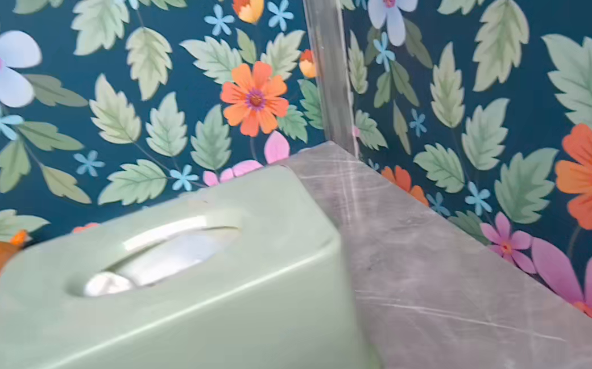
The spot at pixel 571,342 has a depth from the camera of 22.7cm.
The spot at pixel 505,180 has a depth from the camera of 31.0cm.
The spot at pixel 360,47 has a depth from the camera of 46.1cm.
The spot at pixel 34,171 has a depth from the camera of 43.4cm.
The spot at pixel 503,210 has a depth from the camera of 31.9cm.
